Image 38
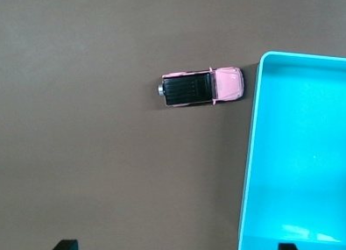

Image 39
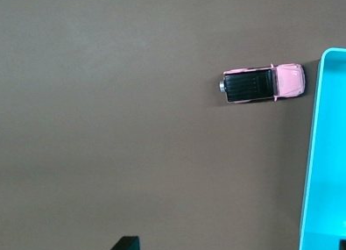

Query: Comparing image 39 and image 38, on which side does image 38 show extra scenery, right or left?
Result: Right.
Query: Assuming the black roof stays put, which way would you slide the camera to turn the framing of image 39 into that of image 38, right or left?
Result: Right.
